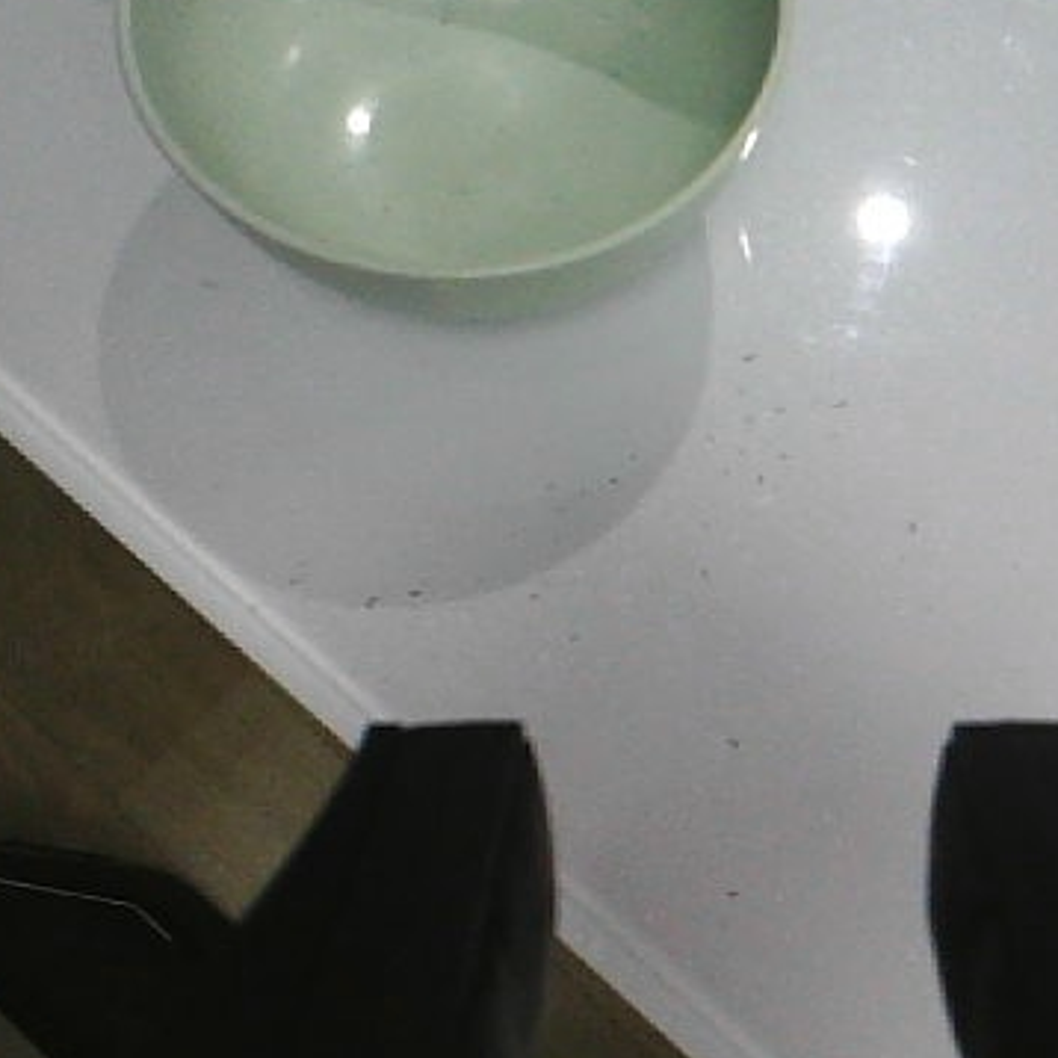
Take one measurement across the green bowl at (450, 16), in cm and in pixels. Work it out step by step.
Physical size ≈ 12.7 cm
Opposite edges: (119, 23), (781, 23)
Size in the image = 781 - 119 = 662 px
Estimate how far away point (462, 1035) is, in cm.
7.8
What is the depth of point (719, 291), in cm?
33.7
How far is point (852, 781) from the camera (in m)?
0.295
